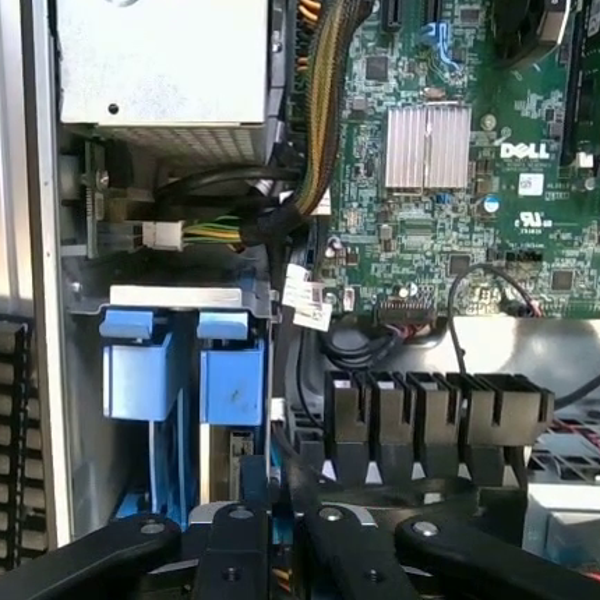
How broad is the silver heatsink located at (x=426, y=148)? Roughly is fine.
4 cm
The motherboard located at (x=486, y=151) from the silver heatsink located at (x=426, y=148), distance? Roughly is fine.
4 cm
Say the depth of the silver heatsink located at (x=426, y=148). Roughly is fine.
30 cm
